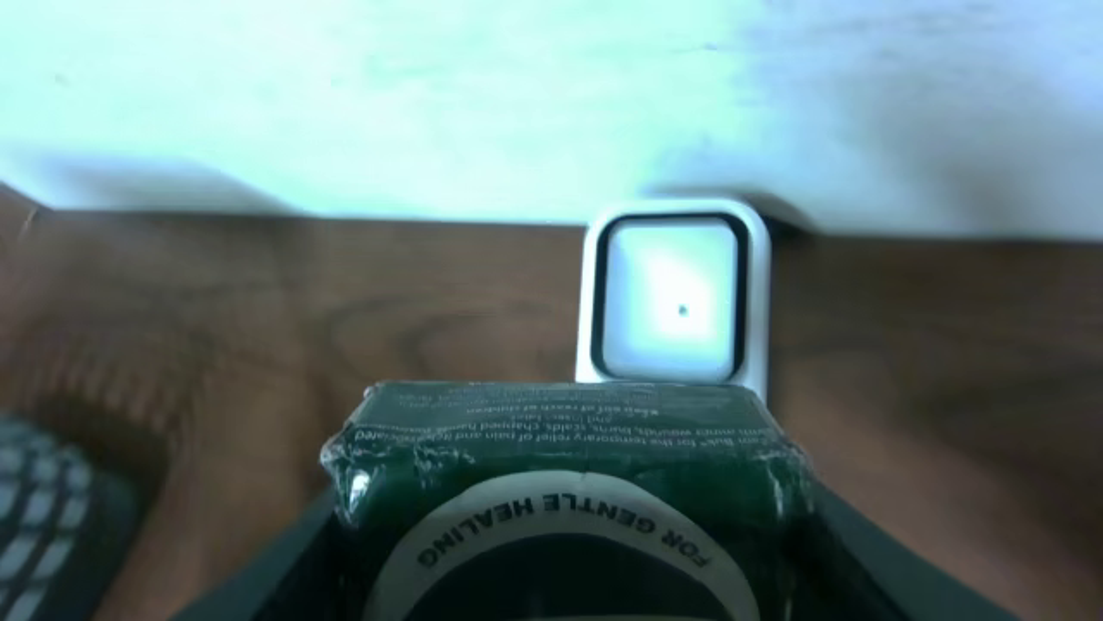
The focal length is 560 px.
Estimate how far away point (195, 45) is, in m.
0.311
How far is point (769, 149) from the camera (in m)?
0.269
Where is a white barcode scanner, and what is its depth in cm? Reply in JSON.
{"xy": [676, 252], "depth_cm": 26.0}
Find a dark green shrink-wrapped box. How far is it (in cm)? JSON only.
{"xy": [548, 501], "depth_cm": 7.2}
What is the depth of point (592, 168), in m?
0.323
